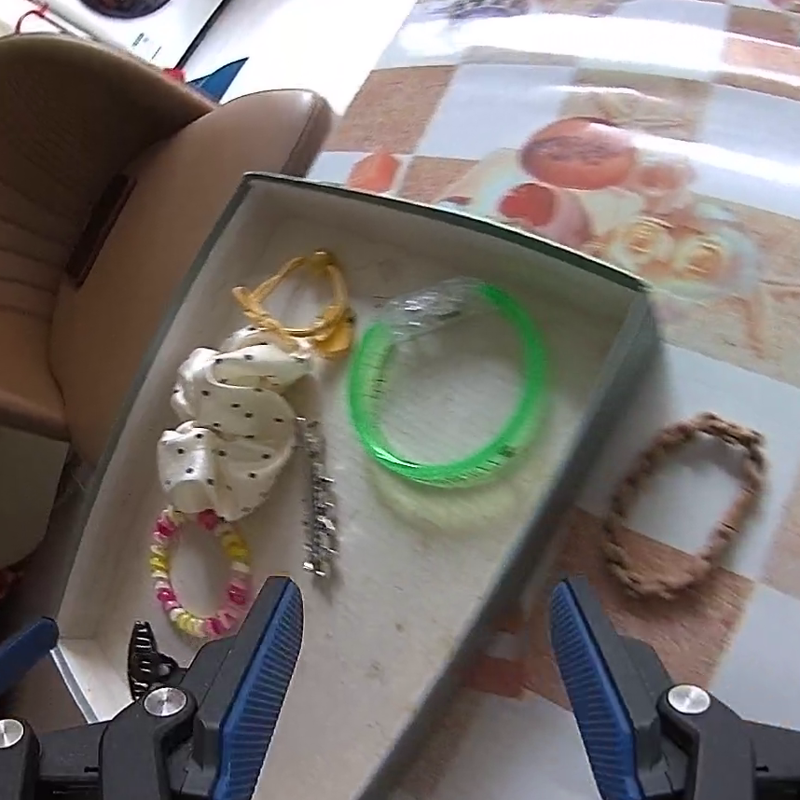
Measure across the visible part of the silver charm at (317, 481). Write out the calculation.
Real size ~ 6.5 cm
Edge pixels: (314, 422), (322, 578)
Size in pixels = sqrt((322 - 314)**2 + (578 - 422)**2) = 156 px
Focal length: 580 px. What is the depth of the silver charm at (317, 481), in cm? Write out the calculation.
Distance from the camera = focal length * real size / size in pixels = 580 * 6.5 / 156 = 24.2 cm
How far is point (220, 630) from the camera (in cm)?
23.9
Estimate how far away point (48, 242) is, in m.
0.700
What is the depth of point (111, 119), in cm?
60.8
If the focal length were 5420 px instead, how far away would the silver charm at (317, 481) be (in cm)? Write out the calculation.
Distance from the camera = focal length * real size / size in pixels = 5420 * 6.5 / 156 = 225.8 cm
